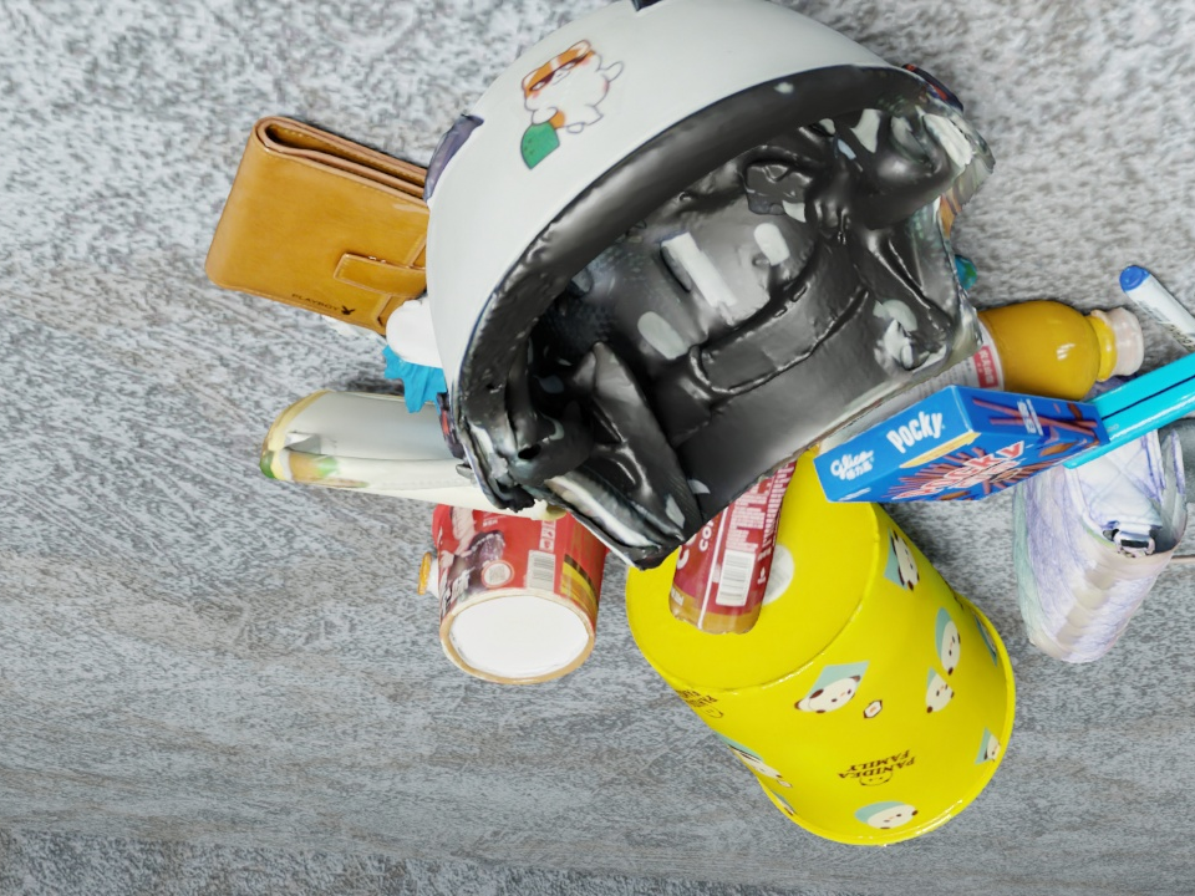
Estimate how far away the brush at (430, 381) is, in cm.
62.2
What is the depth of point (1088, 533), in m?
0.691
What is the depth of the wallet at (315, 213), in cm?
58.7
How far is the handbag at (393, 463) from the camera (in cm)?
64.7
